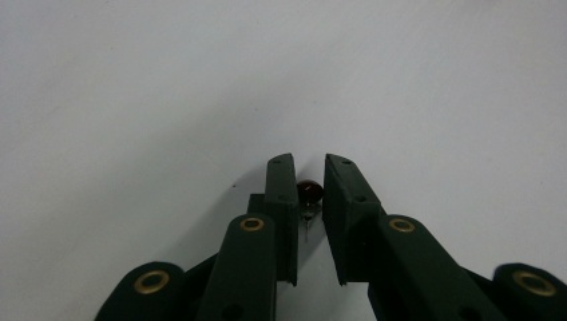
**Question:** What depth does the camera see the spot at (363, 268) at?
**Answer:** 77 mm

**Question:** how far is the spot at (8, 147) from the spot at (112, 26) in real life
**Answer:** 73 mm

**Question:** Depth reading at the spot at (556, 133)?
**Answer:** 133 mm

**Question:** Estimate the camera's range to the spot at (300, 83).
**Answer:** 136 mm

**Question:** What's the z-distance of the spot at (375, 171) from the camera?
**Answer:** 122 mm

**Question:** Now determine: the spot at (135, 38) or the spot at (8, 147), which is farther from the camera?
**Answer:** the spot at (135, 38)

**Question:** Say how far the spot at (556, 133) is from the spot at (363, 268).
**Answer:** 125 mm

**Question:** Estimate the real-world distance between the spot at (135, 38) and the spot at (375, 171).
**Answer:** 131 mm

